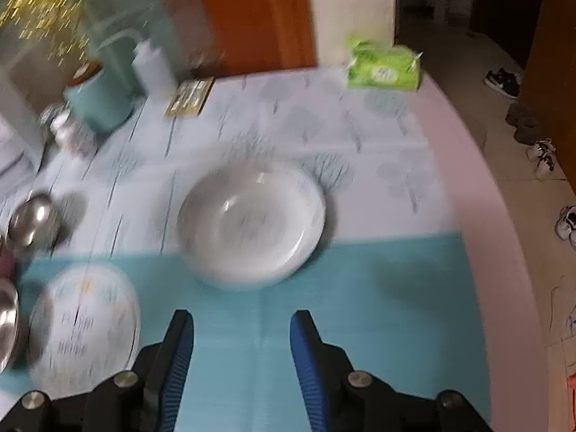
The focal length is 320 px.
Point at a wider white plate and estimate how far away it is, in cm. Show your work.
Pixel: (250, 223)
Edges: (178, 236), (324, 210)
Size in the image = √((324 - 178)² + (236 - 210)²) = 148 px
True size ≈ 17.3 cm
Depth = focal length × true size / size in the image = 320 × 17.3 / 148 = 37.4 cm
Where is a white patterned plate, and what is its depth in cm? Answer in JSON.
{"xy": [85, 324], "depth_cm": 36.8}
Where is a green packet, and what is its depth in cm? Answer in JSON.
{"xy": [376, 66], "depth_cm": 45.7}
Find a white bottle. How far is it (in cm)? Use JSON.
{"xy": [151, 68], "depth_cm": 52.5}
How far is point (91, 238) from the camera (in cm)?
43.9
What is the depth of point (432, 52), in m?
1.701
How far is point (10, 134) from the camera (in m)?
0.473
